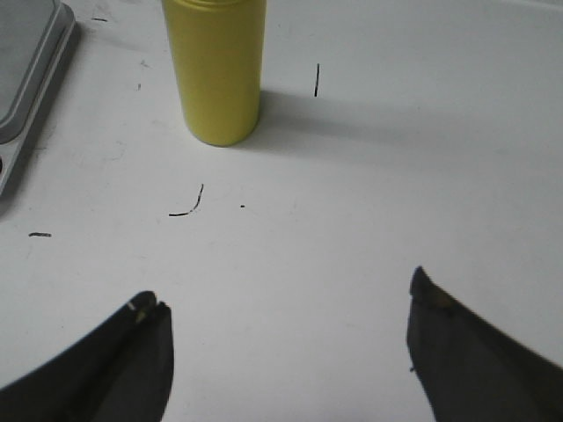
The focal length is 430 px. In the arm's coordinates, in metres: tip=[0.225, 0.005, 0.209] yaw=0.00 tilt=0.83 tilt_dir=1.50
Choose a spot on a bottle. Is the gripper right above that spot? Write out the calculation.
Bottle: pixel (215, 35)
Going straight down, the gripper lands at: (269, 381)
Error right in the picture: about -0.035 m
Error up in the picture: about 0.178 m
Picture right, in the arm's axes = (cos(yaw), sin(yaw)) = (cos(0.00), sin(0.00)) = (1.000, 0.000)
Picture up, in the arm's axes = (-sin(yaw), cos(yaw)) = (0.000, 1.000)
Move = error right * picture right + error up * picture up = -0.035 * (1.000, 0.000) + 0.178 * (0.000, 1.000) = (-0.035, 0.178) m
Target = tip + move = (0.225, 0.005) + (-0.035, 0.178) = (0.190, 0.183) m
Length of the move = sqrt((-0.035)^2 + 0.178^2) = 0.181 m
Lined up (within 0.02 m)? 0.181 >= 0.02, so no
